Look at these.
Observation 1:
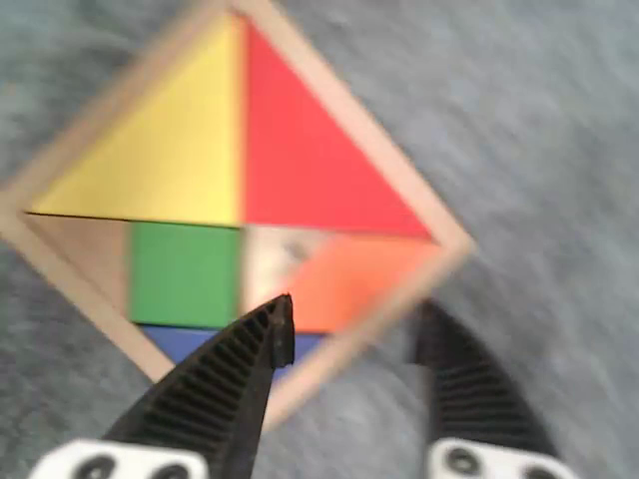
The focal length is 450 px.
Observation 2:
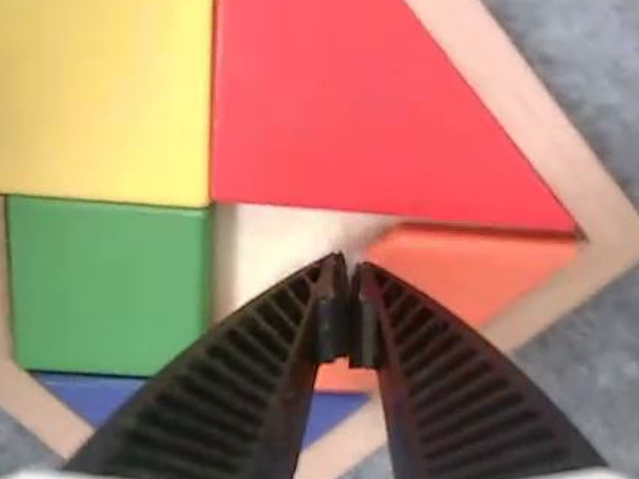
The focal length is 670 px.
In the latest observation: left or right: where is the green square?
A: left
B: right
A
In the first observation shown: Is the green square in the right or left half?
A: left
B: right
A
